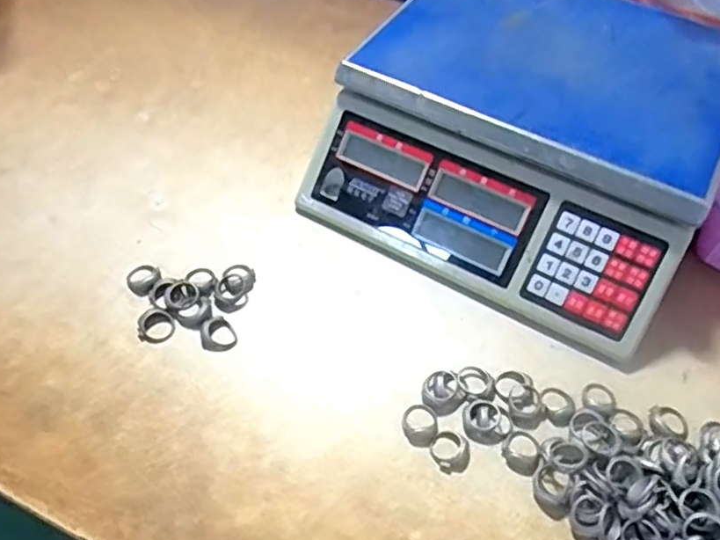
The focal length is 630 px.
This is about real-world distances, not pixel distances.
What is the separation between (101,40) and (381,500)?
53.9 centimetres

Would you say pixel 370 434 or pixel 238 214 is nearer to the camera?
pixel 370 434

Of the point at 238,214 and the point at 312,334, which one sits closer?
the point at 312,334

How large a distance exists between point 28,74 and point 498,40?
449mm

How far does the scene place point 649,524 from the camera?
367mm

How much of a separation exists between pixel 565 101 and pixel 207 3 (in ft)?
1.427

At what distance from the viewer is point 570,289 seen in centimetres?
44.7

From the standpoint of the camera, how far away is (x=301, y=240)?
505 mm

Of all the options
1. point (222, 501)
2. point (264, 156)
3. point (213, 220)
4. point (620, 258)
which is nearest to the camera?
point (222, 501)

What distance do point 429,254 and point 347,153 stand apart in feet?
0.343

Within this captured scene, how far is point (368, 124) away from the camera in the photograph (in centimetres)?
48.9

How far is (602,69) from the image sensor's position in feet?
1.564

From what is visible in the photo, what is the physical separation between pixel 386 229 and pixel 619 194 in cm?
17.0

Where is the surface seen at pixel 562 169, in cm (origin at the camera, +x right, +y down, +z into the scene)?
(13.9, -6.9, 43.1)

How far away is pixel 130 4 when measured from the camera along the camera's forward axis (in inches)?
27.26

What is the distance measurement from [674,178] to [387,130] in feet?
0.670

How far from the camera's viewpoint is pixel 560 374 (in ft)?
1.442

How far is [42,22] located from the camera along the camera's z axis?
66.1cm

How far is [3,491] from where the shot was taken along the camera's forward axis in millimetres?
382

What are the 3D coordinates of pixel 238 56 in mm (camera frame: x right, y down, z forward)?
(-124, -217, 634)

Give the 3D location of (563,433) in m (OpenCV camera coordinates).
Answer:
(0.131, 0.105, 0.413)

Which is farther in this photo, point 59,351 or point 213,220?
point 213,220

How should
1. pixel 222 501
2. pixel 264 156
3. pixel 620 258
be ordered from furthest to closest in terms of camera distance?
pixel 264 156
pixel 620 258
pixel 222 501
